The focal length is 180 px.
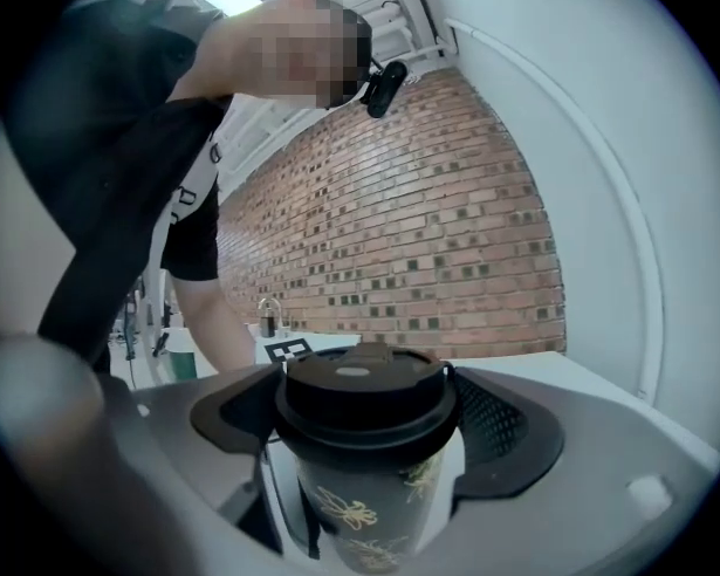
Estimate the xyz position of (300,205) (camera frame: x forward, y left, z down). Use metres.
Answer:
(1.068, 0.396, -0.542)

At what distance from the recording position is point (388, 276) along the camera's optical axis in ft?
2.448

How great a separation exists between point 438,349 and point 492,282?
0.320 metres

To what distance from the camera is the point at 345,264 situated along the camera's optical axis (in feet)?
2.818

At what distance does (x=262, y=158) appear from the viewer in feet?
4.796

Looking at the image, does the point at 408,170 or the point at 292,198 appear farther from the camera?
the point at 292,198

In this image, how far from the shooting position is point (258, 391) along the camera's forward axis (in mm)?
82

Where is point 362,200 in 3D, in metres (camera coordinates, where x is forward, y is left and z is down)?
(0.832, -0.010, -0.440)

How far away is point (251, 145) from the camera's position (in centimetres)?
157.3

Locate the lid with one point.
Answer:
[365,397]

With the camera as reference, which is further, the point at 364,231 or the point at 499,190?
the point at 364,231

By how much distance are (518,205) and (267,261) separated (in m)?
1.472

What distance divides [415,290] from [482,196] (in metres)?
0.475

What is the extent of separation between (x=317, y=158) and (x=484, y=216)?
3.575 ft

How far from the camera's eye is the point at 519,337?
48.1 centimetres

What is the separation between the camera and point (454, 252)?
61.4 cm

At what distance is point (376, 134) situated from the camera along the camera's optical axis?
81.4cm
